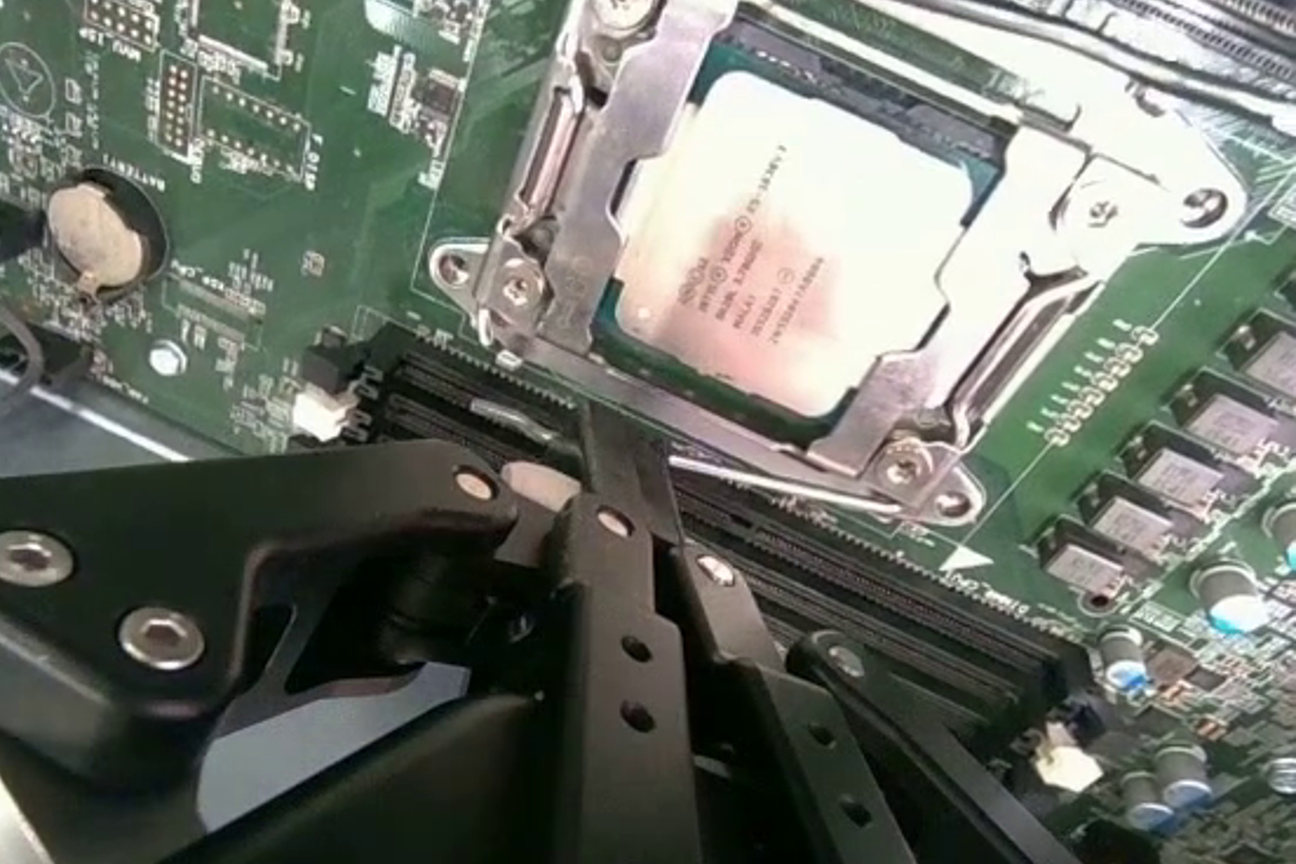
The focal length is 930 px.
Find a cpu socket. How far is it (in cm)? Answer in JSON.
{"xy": [783, 243], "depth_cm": 13.5}
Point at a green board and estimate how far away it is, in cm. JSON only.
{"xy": [313, 106], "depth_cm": 15.3}
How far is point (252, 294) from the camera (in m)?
0.178
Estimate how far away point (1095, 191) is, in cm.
12.2
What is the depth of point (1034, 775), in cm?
17.0
